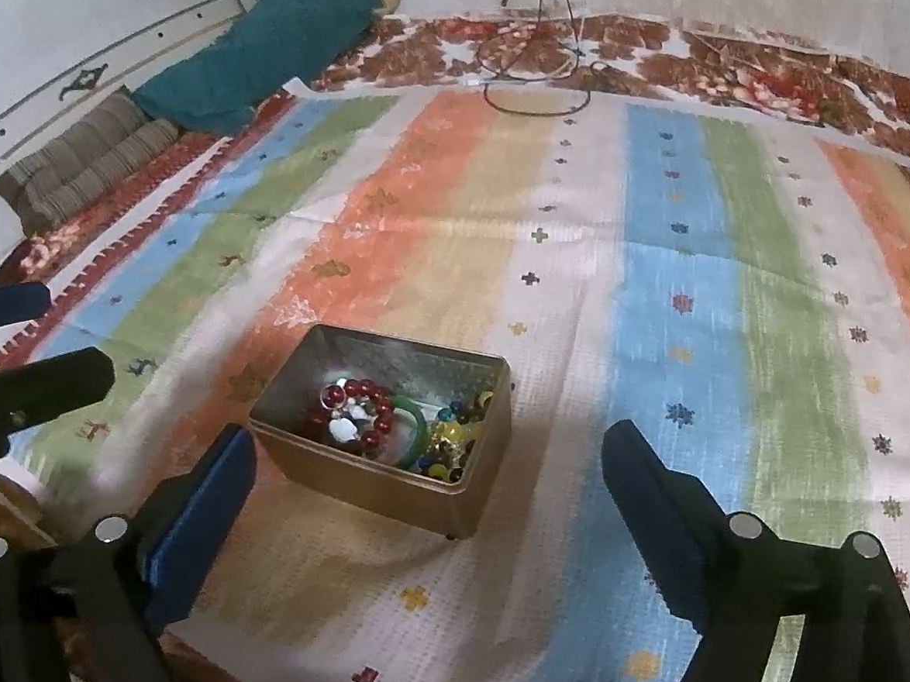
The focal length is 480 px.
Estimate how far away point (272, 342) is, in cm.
38.4
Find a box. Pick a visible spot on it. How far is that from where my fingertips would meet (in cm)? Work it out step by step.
Where the fingertips would meet: at (440, 437), depth: about 12.9 cm
Box: at (431, 373), depth: about 30.6 cm
Forward = object depth - fingertip depth = 30.6 - 12.9 = 17.7 cm
Right of the fingertips: about -0.4 cm
Down from the fingertips: about 0.7 cm
Straight-line distance = sqrt(forward^2 + right^2 + down^2) = sqrt(17.7^2 + (-0.4)^2 + 0.7^2) = 17.7 cm
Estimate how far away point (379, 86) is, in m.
0.839
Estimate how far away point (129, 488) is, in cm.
28.6
